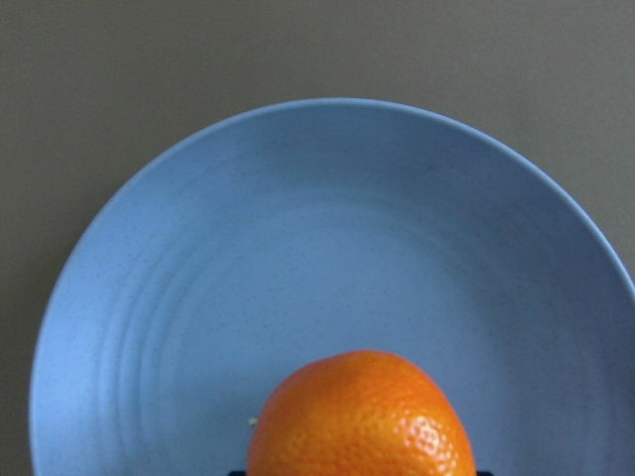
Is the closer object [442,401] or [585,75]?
[442,401]

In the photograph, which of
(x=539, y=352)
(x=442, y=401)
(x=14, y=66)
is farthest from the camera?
(x=14, y=66)

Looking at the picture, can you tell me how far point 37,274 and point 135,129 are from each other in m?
0.081

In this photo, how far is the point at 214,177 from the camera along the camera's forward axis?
0.607ft

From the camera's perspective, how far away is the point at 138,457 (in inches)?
7.42

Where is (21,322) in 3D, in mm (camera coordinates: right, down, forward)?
(-138, 40, 212)

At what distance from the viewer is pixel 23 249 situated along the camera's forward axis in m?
0.215

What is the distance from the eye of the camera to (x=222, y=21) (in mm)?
213

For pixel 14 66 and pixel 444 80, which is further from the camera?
pixel 14 66

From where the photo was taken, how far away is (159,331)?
19.5cm

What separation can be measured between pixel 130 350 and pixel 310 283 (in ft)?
0.263

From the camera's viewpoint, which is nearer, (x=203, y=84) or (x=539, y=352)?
(x=539, y=352)

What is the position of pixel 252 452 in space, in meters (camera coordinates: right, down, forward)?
(-0.020, 0.064, 0.135)

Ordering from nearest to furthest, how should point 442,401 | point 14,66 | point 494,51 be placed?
point 442,401
point 494,51
point 14,66

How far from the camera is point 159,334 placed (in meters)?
0.195

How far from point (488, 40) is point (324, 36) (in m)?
0.072

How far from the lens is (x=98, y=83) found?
0.714 feet

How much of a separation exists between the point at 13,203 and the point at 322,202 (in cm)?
14.9

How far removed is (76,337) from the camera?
18.4cm

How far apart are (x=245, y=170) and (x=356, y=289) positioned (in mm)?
67

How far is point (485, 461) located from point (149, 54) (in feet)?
0.756

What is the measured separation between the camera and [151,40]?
0.710 ft

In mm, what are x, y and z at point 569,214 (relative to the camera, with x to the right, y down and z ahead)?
(91, -8, 167)
